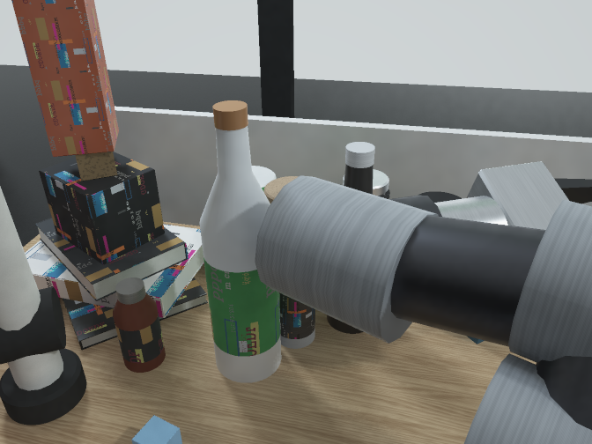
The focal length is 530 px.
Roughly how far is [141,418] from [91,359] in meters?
0.11

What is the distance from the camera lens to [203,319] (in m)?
0.67

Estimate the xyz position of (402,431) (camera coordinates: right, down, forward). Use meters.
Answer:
(0.104, 0.207, 0.526)

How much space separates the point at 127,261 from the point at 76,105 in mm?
196

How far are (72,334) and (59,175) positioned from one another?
19.8cm

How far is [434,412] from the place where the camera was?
21.47 inches

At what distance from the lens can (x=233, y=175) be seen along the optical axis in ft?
1.55

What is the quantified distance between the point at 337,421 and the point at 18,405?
31.9cm

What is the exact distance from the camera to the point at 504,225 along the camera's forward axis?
1.197 ft

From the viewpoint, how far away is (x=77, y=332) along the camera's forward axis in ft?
2.05

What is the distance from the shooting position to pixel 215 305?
535 millimetres

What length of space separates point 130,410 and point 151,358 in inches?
2.35

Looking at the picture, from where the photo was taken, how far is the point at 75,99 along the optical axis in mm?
578

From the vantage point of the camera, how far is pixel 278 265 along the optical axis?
1.387ft

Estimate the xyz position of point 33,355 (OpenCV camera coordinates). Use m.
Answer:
(-0.257, 0.130, 0.504)

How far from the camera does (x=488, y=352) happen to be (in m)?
0.62

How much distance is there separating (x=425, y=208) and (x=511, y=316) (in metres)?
0.12

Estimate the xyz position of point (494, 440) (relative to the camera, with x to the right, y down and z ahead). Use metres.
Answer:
(0.112, 0.124, 0.304)
